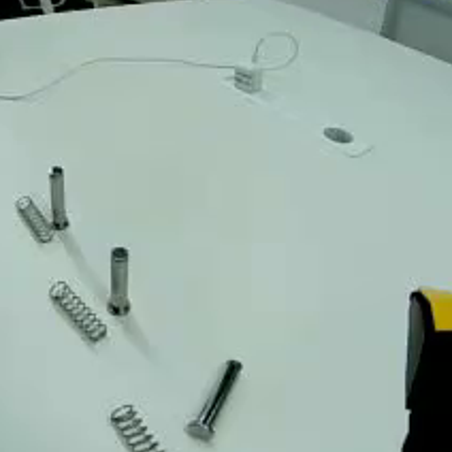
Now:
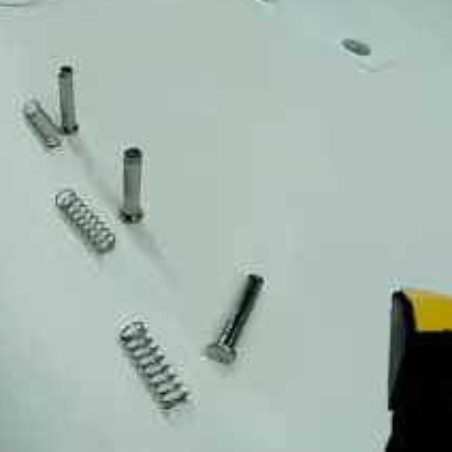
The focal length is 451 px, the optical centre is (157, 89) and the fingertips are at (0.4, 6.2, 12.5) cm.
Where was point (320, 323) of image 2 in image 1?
[297, 400]
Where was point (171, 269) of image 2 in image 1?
[158, 357]
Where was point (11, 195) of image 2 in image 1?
[5, 285]
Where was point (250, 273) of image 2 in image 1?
[229, 359]
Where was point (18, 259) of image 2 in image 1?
[13, 346]
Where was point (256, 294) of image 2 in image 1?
[234, 378]
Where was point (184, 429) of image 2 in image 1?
out of view
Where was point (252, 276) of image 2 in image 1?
[231, 361]
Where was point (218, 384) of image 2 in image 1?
out of view
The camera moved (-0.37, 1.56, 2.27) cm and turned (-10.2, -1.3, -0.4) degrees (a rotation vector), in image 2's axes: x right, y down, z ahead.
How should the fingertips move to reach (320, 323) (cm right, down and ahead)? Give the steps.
Same point in image 1: (297, 400)
Lens distortion: too large to triangulate
Depth: about 23.1 cm
Right of the camera: about 9.8 cm
Down from the camera: about 14.0 cm
From the fingertips = (right, down, depth) - fingertips = (9.8, 14.0, 23.1) - (0.4, 6.2, 12.5) = (9.4, 7.8, 10.6) cm
Would closing now pinch that exact spot? no
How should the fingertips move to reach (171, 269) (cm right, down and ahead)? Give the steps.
Same point in image 1: (158, 357)
Lens distortion: too large to triangulate
Depth: about 26.2 cm
Right of the camera: about 0.9 cm
Down from the camera: about 11.1 cm
From the fingertips = (right, down, depth) - fingertips = (0.9, 11.1, 26.2) - (0.4, 6.2, 12.5) = (0.5, 4.9, 13.7) cm
Would closing now pinch that exact spot? no
